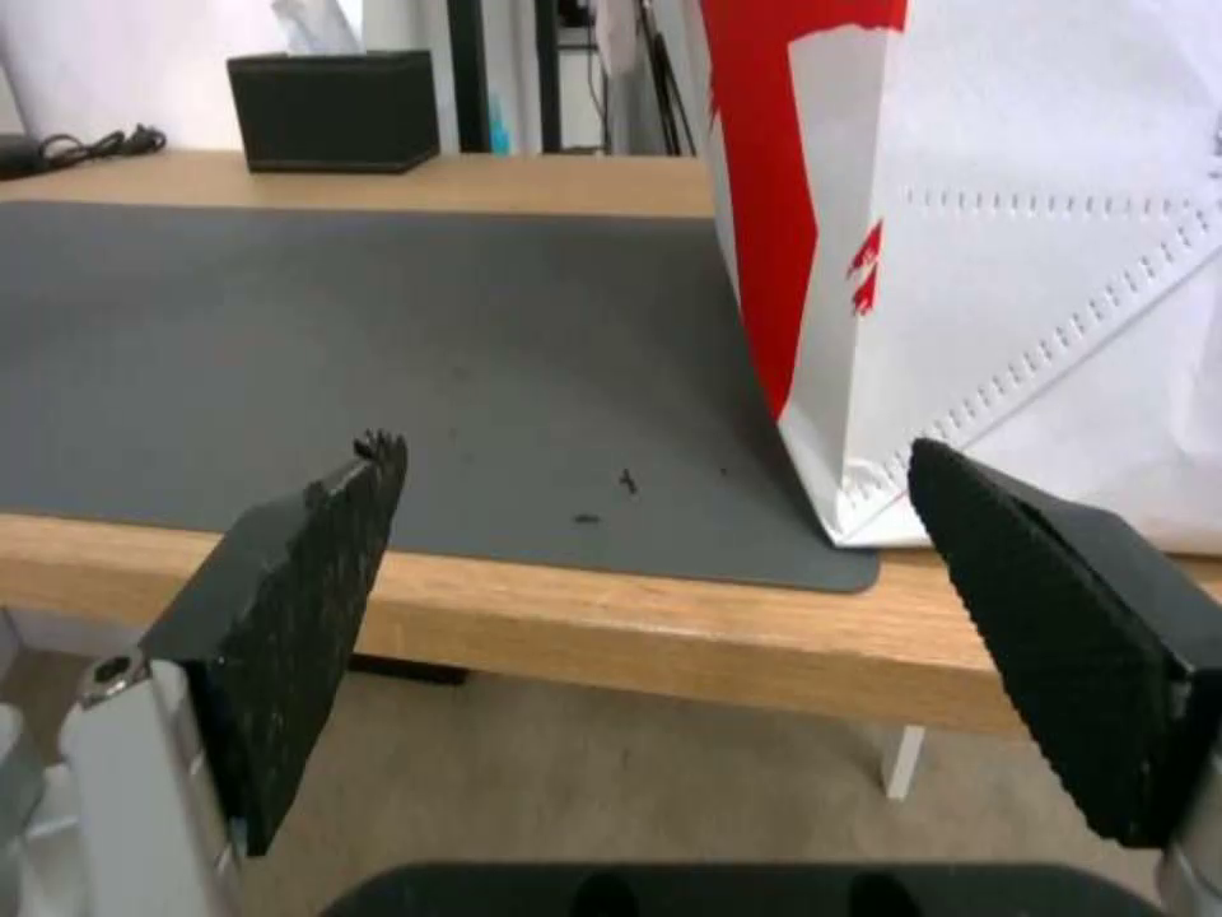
Give me the range from the camera to the black tissue box.
[A] 40.0 inches
[B] 28.4 inches
[C] 56.4 inches
B
Give me the longest visible dimension of the black tissue box.
[A] 9.1 inches
[B] 21.7 inches
[C] 14.0 inches
[D] 5.9 inches
A
